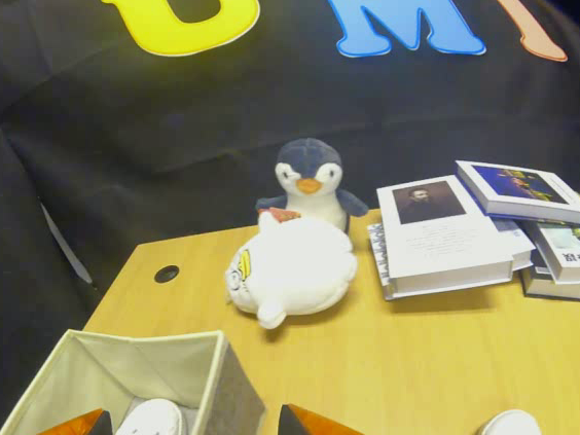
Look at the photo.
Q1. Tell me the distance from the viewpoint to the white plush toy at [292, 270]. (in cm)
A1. I'd say 43.5 centimetres.

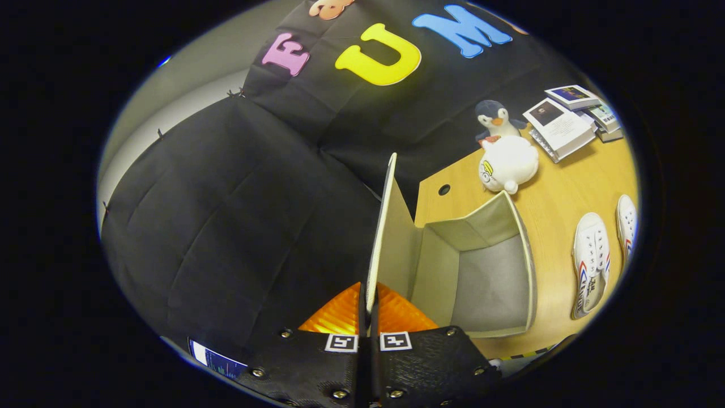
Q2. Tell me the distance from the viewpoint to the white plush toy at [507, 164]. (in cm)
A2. I'd say 35.6 centimetres.

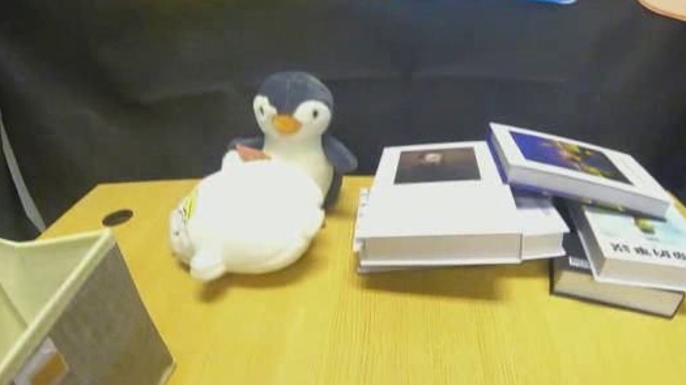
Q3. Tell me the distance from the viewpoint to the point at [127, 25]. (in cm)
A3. I'd say 71.4 centimetres.

